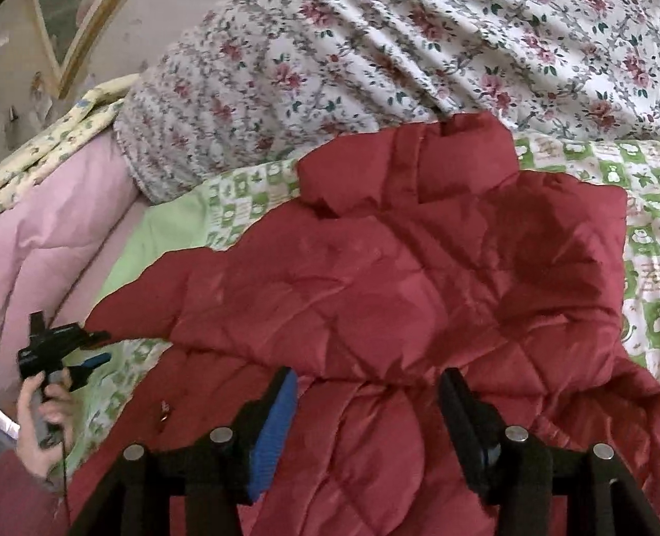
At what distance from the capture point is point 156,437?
0.240m

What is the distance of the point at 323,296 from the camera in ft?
0.808

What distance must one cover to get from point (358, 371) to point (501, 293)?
0.117 metres

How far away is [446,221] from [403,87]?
0.229 metres

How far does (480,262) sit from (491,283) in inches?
0.77

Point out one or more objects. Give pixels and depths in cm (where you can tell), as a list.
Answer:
- yellow patterned cloth [40, 144]
- bunched floral quilt [461, 43]: 28.7 cm
- red quilted jacket [410, 309]: 22.0 cm
- pink quilt [25, 247]

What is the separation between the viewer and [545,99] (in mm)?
287

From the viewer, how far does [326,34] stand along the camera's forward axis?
0.329m

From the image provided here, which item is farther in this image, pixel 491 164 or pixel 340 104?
pixel 340 104

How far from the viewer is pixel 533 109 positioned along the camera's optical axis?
30.1 cm

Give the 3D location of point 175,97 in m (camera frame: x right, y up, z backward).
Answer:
(-0.298, 0.321, -0.479)

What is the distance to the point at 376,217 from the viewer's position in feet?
0.984

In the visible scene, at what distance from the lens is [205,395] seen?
0.254 m

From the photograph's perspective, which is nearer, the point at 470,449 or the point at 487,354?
the point at 470,449

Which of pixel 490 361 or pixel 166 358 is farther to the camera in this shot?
pixel 166 358

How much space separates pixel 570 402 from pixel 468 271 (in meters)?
0.125

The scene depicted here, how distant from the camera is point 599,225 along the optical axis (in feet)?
0.526

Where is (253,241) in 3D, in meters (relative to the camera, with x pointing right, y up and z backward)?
(-0.102, 0.036, -0.413)
